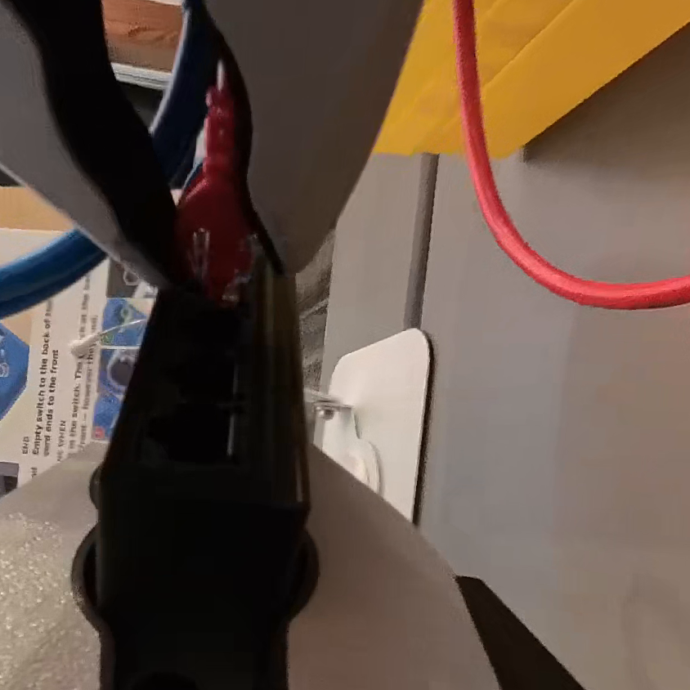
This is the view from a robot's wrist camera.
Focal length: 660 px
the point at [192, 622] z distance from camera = 7.7 cm
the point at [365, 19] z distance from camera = 7.8 cm
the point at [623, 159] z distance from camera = 32.6 cm
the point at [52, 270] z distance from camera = 11.1 cm
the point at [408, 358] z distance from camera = 45.9 cm
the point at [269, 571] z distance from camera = 7.4 cm
